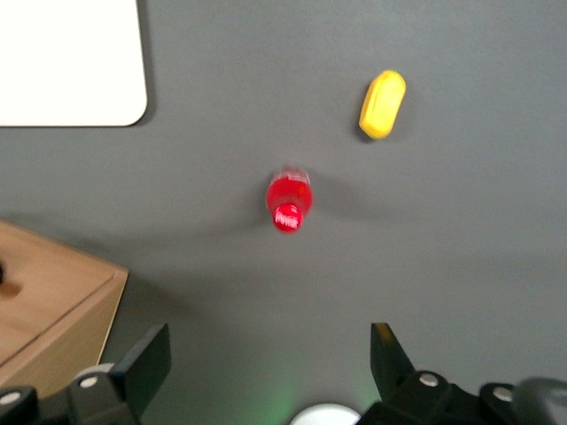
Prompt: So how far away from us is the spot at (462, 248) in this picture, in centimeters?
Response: 50.4 centimeters

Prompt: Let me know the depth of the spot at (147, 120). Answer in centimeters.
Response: 45.7 centimeters

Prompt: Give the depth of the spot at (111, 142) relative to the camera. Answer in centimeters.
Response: 46.5 centimeters

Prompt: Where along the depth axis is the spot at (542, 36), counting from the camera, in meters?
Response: 0.424 meters

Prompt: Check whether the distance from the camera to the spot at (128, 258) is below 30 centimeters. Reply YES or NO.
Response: NO

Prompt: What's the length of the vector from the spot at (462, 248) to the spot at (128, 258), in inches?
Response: 19.7 inches

